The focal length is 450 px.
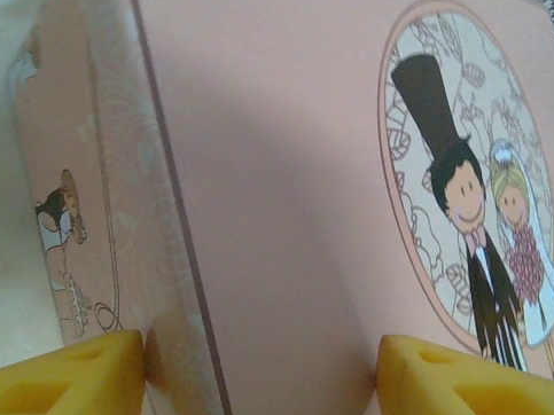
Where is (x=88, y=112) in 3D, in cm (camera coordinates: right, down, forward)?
(-3.8, -1.9, 8.8)

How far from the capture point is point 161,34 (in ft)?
0.25

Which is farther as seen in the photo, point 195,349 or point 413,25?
point 413,25

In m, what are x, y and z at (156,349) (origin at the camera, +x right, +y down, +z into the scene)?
(-0.022, 0.026, 0.083)

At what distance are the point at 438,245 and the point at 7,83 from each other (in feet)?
0.45

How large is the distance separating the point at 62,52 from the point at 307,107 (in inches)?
2.15

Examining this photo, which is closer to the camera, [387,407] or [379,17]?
[387,407]

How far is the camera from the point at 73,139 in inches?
3.81

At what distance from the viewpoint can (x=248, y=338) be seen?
7.6cm

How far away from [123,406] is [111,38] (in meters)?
0.07

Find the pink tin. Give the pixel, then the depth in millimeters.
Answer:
[279,141], 91 millimeters

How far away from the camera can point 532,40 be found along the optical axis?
7.96 inches

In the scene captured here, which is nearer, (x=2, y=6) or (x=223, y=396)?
(x=223, y=396)

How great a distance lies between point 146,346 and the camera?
0.09 meters

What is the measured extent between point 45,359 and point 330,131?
0.07 metres

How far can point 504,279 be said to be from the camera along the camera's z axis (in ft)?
0.47

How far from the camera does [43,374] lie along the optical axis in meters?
0.07

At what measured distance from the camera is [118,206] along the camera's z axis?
0.277ft
